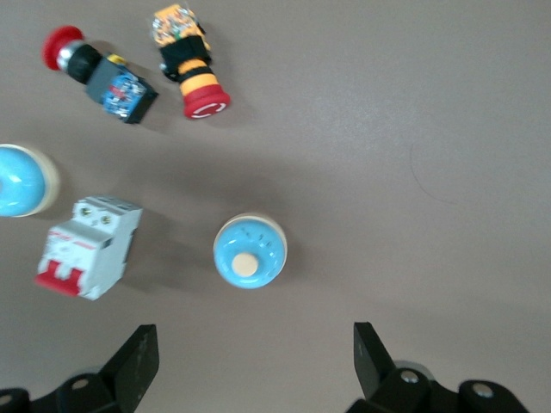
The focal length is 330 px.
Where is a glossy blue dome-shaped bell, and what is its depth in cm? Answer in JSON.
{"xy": [29, 181], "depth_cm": 27.0}
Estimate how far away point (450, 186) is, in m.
0.284
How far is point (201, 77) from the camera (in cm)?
24.8
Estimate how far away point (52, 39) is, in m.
0.243
